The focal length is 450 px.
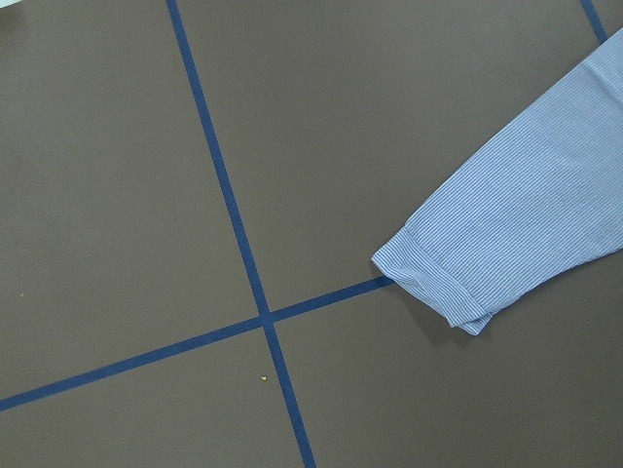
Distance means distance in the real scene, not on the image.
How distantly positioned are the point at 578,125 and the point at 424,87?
0.499 feet

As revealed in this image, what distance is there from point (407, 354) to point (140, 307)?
0.253 metres

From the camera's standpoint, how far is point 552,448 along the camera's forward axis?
1.308 ft

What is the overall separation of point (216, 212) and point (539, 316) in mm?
318

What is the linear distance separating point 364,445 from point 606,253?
0.928 feet

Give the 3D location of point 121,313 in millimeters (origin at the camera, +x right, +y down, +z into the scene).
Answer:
(-180, 72, 428)

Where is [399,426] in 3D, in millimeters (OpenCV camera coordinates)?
(78, 170, 406)

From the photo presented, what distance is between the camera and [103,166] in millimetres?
449

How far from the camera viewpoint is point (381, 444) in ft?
1.326

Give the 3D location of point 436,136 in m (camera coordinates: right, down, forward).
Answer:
(0.122, -0.098, 0.442)

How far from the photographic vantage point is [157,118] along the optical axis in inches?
17.86

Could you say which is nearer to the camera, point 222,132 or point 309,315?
point 309,315

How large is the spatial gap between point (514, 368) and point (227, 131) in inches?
13.80

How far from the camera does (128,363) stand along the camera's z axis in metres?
0.421

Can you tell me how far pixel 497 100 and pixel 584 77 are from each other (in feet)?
0.285

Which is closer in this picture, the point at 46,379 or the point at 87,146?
the point at 46,379

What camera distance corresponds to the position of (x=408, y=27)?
0.457 m

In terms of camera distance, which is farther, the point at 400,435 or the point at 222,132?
the point at 222,132

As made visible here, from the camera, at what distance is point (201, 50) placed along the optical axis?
462mm

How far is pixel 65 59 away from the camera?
46.6cm

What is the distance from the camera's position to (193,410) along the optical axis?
0.413 meters
